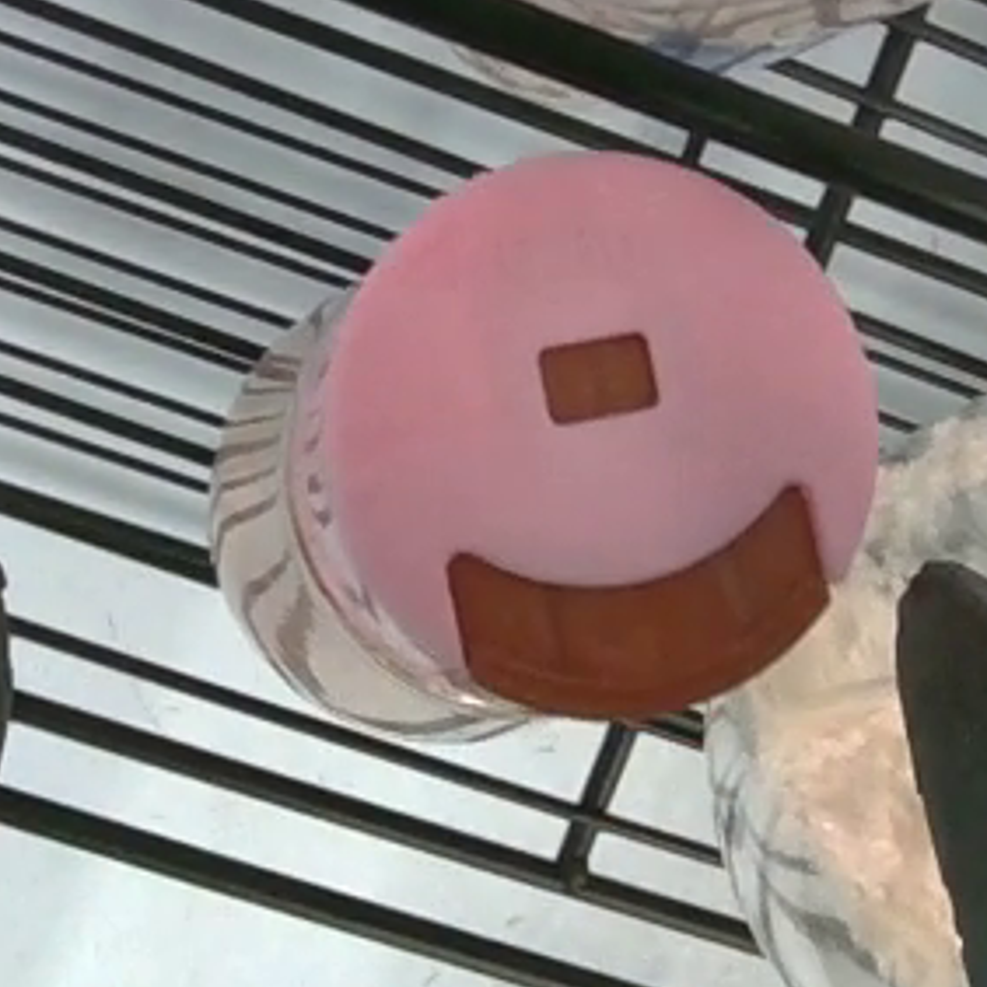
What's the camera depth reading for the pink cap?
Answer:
12.3 centimetres
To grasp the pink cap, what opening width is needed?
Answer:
4.6 centimetres
